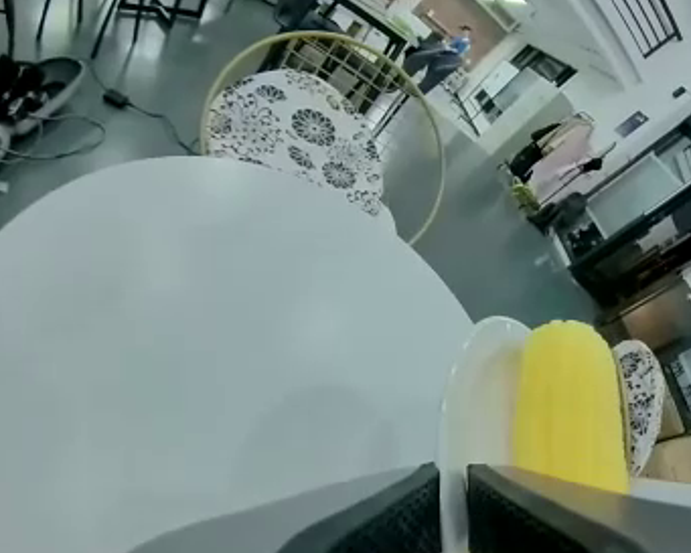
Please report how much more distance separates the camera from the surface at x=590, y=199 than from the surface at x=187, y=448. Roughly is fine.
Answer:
around 3.0 m
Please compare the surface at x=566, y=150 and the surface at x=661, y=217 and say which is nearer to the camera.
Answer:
the surface at x=661, y=217
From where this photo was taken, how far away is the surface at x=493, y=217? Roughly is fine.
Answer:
around 2.7 m
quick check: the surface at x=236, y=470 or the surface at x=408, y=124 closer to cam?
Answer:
the surface at x=236, y=470
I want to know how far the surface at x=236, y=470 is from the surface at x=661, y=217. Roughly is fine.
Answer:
around 4.3 m
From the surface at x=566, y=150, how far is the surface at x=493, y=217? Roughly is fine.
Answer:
around 1.7 m
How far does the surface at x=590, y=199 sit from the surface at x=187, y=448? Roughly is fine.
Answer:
around 4.6 m
